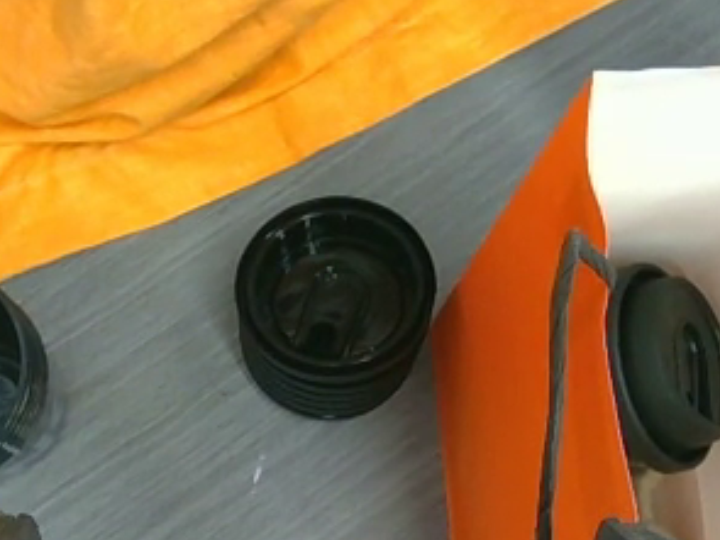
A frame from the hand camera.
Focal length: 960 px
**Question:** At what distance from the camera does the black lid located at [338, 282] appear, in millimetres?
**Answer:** The depth is 448 mm.

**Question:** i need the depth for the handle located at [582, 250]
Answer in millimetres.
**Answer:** The camera is 247 mm from the handle located at [582, 250].

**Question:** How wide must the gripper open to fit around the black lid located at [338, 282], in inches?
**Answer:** Somewhere near 3.5 in.

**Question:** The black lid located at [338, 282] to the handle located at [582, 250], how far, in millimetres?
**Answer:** Estimated: 212 mm.

